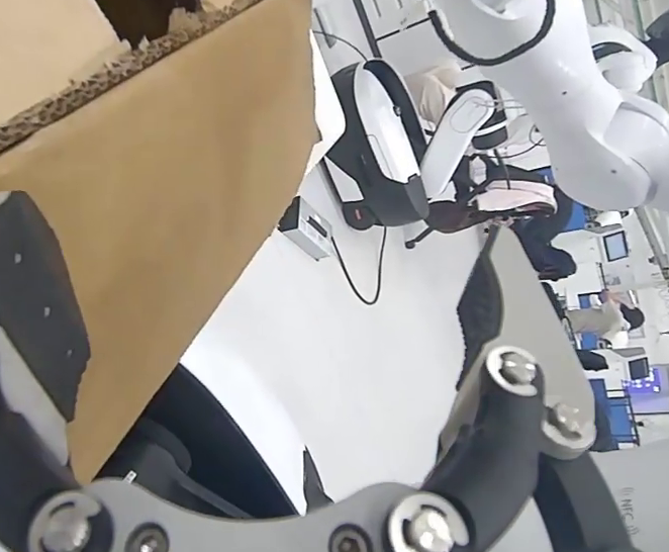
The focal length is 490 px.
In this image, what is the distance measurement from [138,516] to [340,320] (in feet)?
6.435

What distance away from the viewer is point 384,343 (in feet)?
7.811

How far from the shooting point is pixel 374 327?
230.9 cm

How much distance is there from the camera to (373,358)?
223.8 centimetres

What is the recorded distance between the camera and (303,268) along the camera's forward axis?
1832 millimetres

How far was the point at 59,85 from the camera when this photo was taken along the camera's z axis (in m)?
0.114

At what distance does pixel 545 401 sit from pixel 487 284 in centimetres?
2.9

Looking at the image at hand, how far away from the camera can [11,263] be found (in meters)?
0.088

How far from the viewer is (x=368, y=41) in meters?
2.786

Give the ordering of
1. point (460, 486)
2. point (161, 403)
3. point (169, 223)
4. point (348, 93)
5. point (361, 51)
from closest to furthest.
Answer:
1. point (460, 486)
2. point (169, 223)
3. point (161, 403)
4. point (348, 93)
5. point (361, 51)

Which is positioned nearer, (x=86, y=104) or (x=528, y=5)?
(x=86, y=104)

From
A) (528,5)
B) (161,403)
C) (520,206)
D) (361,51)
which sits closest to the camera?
(528,5)

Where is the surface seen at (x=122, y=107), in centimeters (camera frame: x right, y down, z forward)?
(-6.2, -5.0, 13.1)

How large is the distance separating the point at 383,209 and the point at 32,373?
80.71 inches

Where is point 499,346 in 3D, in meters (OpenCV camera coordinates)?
(0.029, 0.012, 0.096)

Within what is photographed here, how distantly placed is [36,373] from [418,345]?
2777mm

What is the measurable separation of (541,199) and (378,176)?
1.923 meters

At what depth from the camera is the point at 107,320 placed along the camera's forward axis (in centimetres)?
15.2

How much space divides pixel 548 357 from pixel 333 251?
6.438ft

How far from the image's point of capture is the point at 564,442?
0.286ft

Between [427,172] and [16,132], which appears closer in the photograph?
[16,132]

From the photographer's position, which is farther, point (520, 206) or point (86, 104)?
point (520, 206)

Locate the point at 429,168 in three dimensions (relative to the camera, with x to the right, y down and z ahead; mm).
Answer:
(402, -456, 2096)
